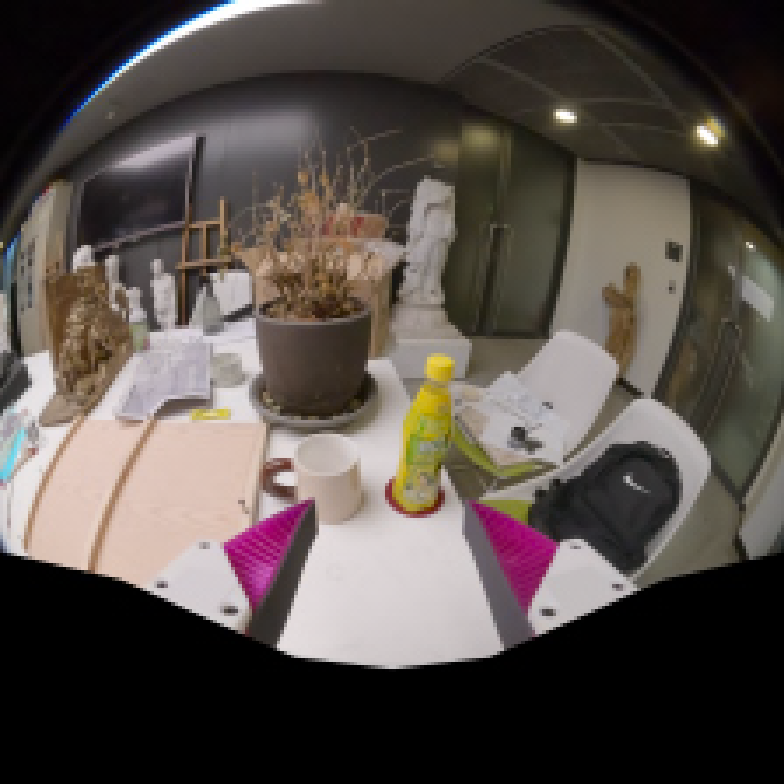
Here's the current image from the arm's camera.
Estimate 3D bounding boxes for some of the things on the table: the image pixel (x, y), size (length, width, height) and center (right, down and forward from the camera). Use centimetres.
white mug: [327, 470], [12.4, 8.8, 9.3], [-10.5, 12.0, 39.7] cm

